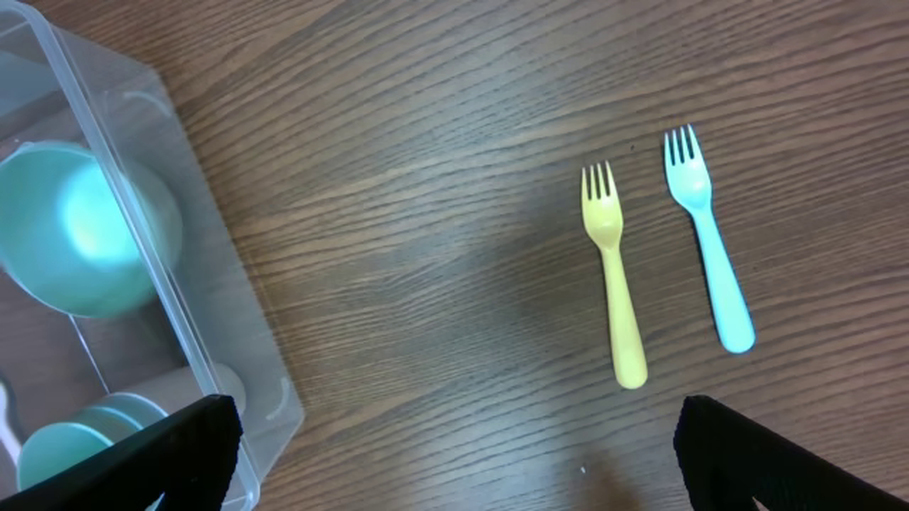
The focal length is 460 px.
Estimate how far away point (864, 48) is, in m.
0.282
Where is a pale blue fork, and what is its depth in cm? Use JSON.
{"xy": [686, 168], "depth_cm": 29.7}
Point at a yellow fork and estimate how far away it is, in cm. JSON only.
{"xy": [601, 206], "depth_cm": 30.9}
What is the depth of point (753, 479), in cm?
7.1
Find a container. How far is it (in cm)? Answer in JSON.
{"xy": [83, 98], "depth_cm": 24.4}
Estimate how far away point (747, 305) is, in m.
0.313
